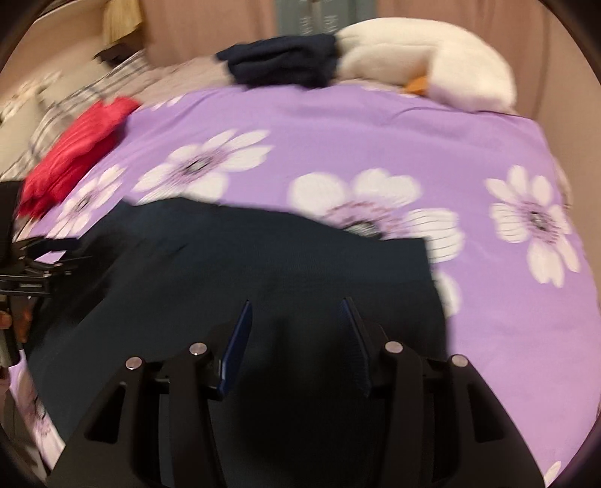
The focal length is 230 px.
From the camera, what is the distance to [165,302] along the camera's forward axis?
0.572ft

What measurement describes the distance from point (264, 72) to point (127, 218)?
40.1 centimetres

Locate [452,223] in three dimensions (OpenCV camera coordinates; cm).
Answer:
(19.3, -2.8, 24.1)

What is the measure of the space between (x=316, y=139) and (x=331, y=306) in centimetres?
30.7

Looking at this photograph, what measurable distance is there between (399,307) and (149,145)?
64.4 cm

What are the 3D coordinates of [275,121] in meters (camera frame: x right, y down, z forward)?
(-0.044, -0.256, 0.426)

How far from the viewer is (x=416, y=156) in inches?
12.90

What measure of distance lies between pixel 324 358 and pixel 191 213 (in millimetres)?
211

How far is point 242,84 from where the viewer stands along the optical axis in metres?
0.444

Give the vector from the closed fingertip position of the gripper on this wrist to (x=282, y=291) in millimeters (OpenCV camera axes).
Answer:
(-13, 0, 54)

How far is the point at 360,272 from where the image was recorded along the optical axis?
19.4cm

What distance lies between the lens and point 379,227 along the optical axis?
9.73 inches

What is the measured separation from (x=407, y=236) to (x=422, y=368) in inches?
7.66

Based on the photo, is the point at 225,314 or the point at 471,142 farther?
the point at 471,142

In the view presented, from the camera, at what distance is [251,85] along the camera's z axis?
0.442 meters

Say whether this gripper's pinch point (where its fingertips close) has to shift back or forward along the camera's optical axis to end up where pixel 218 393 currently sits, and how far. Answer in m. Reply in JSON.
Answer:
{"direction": "back", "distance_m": 0.070}

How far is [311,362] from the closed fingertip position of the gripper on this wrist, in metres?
0.046

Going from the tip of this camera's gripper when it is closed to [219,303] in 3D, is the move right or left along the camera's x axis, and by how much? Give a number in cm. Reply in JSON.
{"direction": "left", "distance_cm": 6.3}

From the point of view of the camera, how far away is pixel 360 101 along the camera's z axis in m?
0.385

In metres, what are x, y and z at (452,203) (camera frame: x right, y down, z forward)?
(0.211, -0.058, 0.262)

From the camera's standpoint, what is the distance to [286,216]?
0.240m

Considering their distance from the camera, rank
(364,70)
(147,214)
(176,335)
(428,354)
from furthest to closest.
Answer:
(364,70) > (147,214) > (176,335) > (428,354)

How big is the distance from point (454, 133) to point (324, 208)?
0.329 meters

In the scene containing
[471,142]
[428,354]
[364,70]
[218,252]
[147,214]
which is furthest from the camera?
[364,70]

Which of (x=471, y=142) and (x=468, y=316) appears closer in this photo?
(x=468, y=316)

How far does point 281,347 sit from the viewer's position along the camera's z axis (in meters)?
0.153

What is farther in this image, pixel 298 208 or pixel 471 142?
pixel 471 142
